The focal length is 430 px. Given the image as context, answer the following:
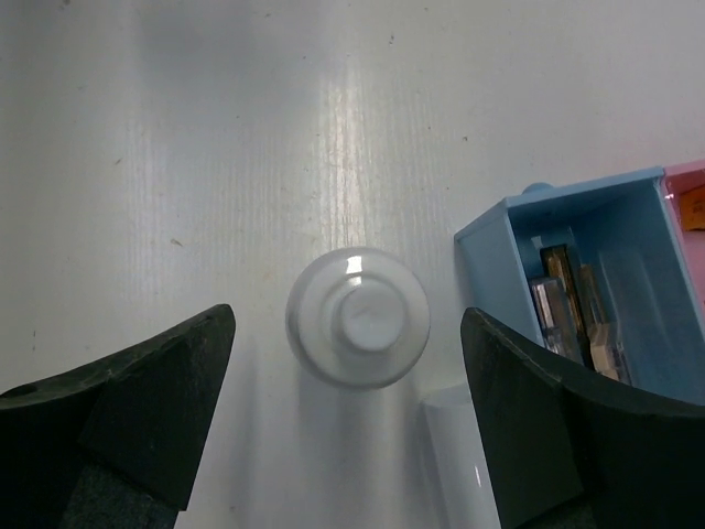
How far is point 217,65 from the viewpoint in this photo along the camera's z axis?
25.7 centimetres

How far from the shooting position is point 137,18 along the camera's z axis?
0.257 m

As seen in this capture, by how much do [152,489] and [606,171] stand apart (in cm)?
28.2

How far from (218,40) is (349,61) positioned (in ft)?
0.262

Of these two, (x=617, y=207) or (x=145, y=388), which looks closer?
(x=145, y=388)

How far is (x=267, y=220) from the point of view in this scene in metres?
0.247

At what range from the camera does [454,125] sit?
26.3 centimetres

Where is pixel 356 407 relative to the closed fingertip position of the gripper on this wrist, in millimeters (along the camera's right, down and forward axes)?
(3, 61, 88)

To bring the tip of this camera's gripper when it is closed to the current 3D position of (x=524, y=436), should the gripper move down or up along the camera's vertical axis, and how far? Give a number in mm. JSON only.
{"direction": "down", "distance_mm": 19}

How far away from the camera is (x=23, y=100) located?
24.6cm

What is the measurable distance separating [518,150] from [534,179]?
0.066ft

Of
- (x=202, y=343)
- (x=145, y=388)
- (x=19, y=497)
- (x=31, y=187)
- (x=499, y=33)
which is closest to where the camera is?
(x=19, y=497)

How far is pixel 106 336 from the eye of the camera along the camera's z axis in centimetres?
23.3

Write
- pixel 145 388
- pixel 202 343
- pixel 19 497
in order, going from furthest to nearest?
pixel 202 343 > pixel 145 388 > pixel 19 497

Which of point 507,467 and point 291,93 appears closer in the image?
point 507,467

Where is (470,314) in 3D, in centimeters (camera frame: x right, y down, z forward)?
(3.5, 1.7, 14.1)

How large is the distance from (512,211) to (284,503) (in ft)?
0.618

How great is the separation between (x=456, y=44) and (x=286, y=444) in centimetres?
25.8

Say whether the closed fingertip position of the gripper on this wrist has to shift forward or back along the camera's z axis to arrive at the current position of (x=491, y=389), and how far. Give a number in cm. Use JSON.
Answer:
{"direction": "back", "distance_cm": 3.3}

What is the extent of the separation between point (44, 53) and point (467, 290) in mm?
283

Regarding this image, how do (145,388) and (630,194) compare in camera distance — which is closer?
(145,388)

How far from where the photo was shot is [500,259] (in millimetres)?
197

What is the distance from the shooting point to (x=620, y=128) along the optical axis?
27.0cm

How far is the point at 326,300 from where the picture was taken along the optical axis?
10.6 centimetres

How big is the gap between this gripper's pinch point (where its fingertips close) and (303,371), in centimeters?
10.1

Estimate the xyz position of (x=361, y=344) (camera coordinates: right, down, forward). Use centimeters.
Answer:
(0.0, 1.7, 8.9)

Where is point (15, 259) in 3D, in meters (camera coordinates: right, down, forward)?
(-0.190, -0.001, 0.235)
